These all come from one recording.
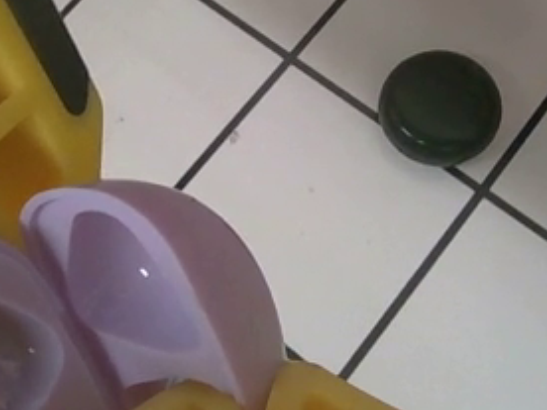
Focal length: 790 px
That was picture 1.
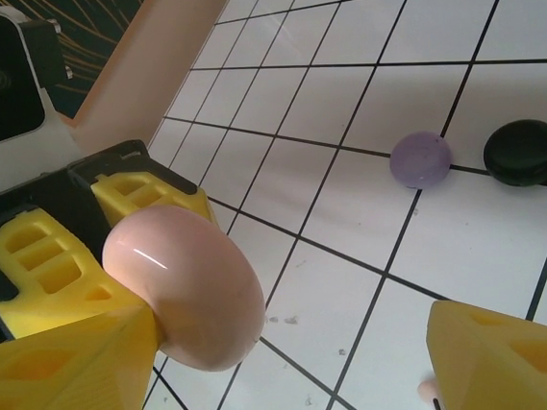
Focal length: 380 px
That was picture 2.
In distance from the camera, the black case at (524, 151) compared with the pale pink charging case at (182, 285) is farther.
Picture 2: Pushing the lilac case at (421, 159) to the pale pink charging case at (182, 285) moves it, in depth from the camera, closer
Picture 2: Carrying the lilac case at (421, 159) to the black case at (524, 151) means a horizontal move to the right in the frame.
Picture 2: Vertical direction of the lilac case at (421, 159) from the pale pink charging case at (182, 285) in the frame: up
